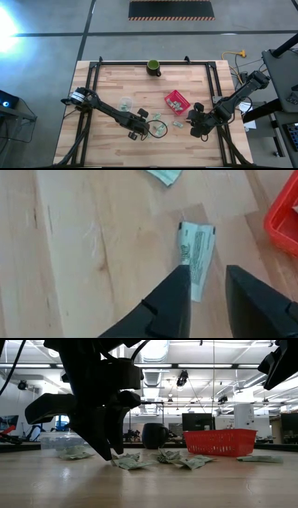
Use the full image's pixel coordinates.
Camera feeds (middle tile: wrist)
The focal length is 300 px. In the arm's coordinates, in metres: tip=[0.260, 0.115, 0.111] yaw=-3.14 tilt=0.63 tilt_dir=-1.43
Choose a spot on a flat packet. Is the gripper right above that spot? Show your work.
Flat packet: at (195, 254)
Spot straight below the gripper: (216, 296)
Gap right in the image ≈ -0.015 m
Gap up in the image ≈ 0.033 m
Image right, in the arm's axes = (cos(yaw), sin(yaw)) = (cos(-3.14), sin(-3.14)) = (-1.000, -0.002)
Image up, in the arm's axes = (-sin(yaw), cos(yaw)) = (0.002, -1.000)
Move = gap right × image right + gap up × image up = -0.015 × (-1.000, -0.002) + 0.033 × (0.002, -1.000) = (0.015, -0.033) m
Target = tip + move = (0.260, 0.115) + (0.015, -0.033) = (0.275, 0.082) m
Length of the move = √(0.015² + (-0.033)²) = 0.036 m
Lined up (within 0.02 m)? 0.036 ≥ 0.02, so no
